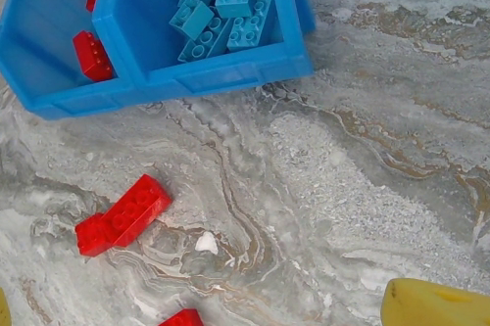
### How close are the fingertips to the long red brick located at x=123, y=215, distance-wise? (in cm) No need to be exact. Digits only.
27

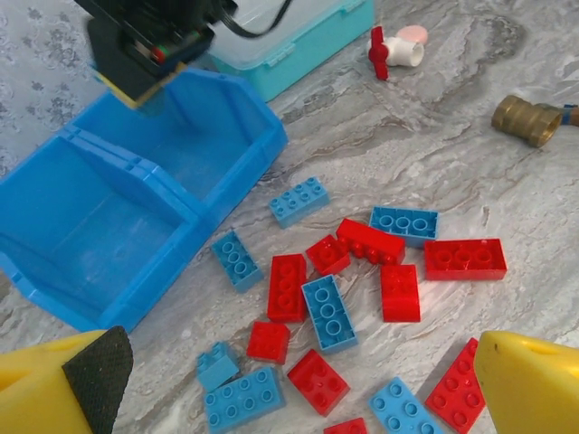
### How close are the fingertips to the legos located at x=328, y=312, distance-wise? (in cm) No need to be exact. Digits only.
24

